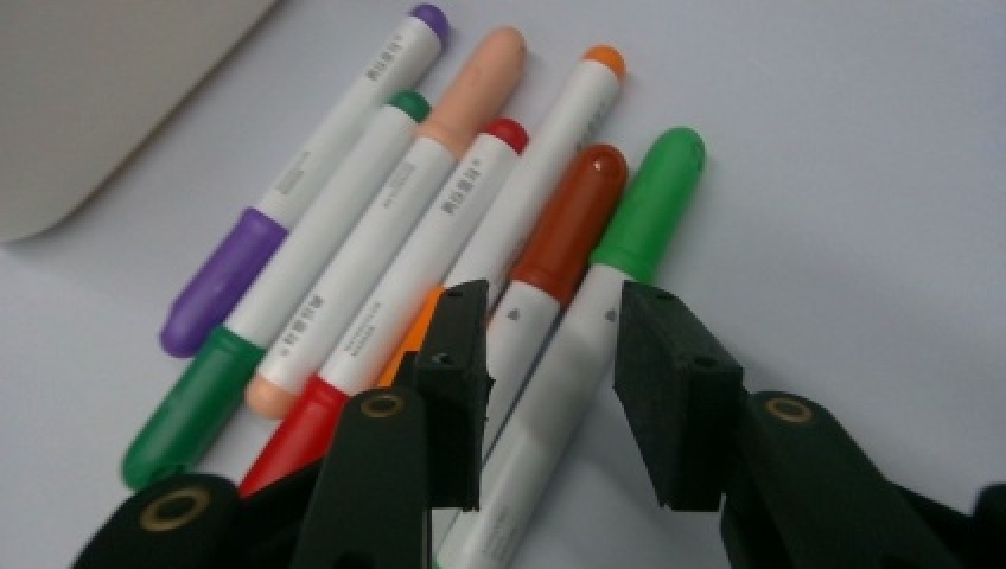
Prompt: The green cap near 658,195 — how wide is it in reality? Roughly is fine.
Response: 15 mm

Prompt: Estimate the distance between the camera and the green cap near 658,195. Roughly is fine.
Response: 137 mm

